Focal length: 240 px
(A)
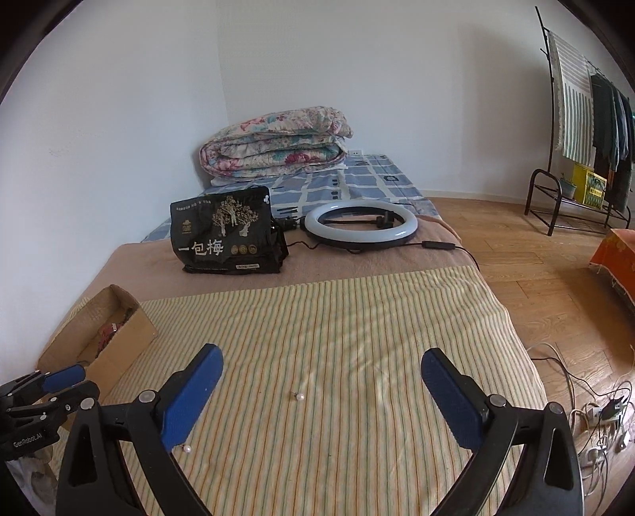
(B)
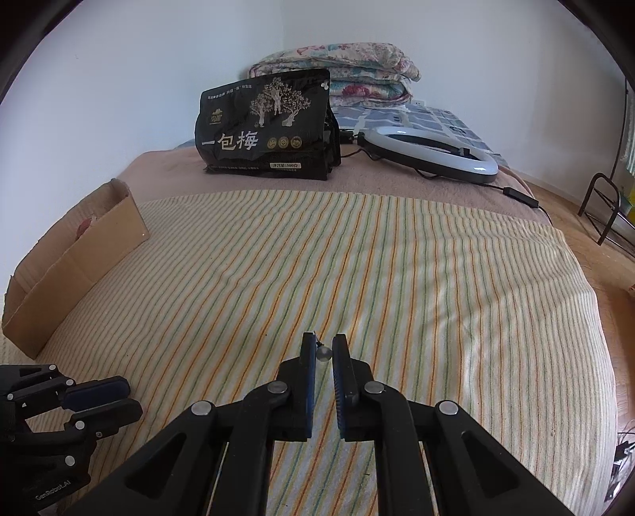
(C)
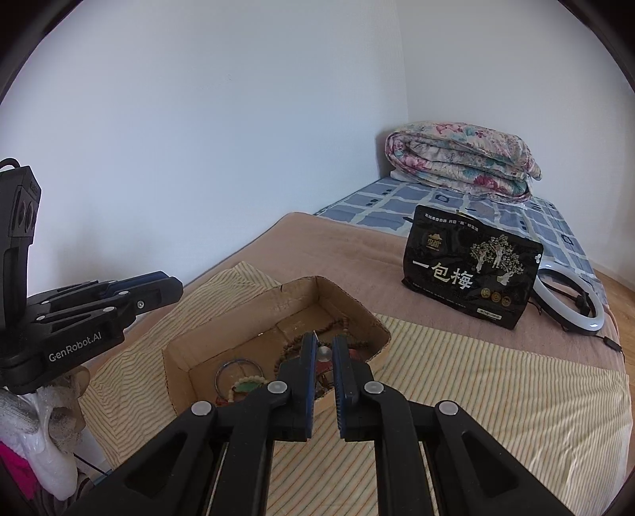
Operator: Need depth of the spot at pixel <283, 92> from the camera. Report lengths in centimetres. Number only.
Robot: 52.3
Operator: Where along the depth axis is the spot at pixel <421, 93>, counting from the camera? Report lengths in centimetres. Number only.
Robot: 109.3
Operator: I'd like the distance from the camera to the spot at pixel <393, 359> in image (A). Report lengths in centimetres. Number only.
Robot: 26.3
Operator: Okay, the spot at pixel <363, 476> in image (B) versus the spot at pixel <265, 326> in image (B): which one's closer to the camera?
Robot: spot at pixel <363, 476> in image (B)
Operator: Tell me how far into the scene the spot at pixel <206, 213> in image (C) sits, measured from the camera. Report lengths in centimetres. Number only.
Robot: 49.8
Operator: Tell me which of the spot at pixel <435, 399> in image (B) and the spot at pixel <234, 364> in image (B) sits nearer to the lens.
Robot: spot at pixel <435, 399> in image (B)
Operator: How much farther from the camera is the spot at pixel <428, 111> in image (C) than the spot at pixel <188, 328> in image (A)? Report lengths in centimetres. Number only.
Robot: 80.6
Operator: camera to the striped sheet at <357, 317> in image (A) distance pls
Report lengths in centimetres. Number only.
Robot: 32.0
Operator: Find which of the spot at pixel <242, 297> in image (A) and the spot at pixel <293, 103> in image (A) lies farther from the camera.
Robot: spot at pixel <293, 103> in image (A)
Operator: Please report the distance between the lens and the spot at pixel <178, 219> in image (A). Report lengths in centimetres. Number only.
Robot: 42.8
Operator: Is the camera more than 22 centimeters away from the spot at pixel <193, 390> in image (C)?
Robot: yes
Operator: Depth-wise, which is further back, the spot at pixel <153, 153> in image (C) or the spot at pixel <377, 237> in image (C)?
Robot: spot at pixel <377, 237> in image (C)
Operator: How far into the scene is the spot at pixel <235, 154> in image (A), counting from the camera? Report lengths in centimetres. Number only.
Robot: 103.0
